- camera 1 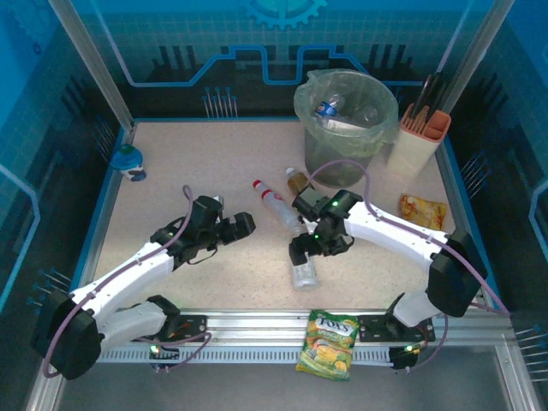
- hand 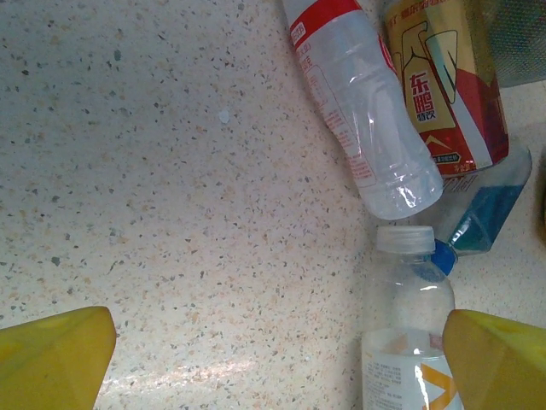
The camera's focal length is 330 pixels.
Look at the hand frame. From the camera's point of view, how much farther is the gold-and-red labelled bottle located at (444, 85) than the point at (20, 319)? The extra depth of the gold-and-red labelled bottle located at (444, 85) over the point at (20, 319) is 96 millimeters.
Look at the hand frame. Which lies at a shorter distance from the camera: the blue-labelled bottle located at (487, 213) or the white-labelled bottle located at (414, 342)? Comparing the blue-labelled bottle located at (487, 213) and the white-labelled bottle located at (414, 342), the smaller distance from the camera belongs to the white-labelled bottle.
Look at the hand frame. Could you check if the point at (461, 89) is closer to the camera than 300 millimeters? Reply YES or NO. YES
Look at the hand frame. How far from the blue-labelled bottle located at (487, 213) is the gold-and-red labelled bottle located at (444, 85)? The distance separating the gold-and-red labelled bottle located at (444, 85) and the blue-labelled bottle located at (487, 213) is roughly 113 millimeters.
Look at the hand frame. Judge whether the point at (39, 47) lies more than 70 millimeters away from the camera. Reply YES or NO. YES
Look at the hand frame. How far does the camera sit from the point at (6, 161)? The camera sees the point at (6, 161) at a depth of 143 millimeters.
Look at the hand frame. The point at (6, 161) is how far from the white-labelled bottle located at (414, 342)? A straight line from the white-labelled bottle located at (414, 342) to the point at (6, 161) would be 249 millimeters long.
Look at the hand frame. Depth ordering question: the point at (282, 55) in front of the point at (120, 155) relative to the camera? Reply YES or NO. NO
